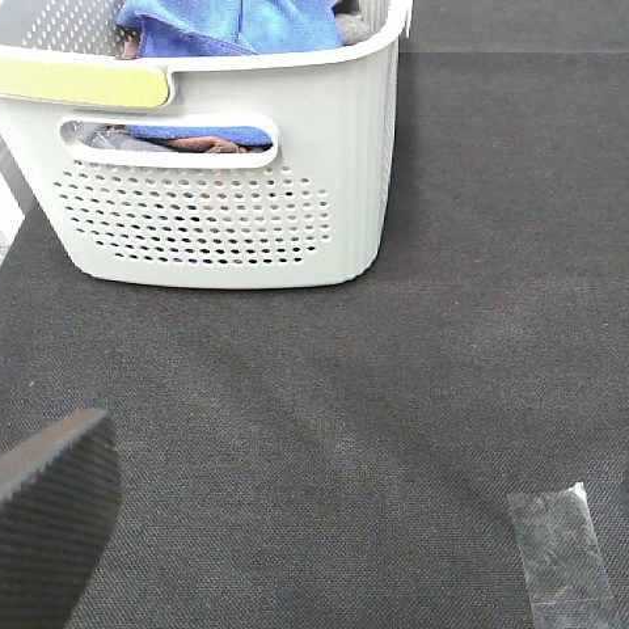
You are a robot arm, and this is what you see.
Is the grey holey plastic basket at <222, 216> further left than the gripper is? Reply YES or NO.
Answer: YES.
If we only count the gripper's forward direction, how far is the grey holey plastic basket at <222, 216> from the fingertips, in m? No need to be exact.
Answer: 0.30
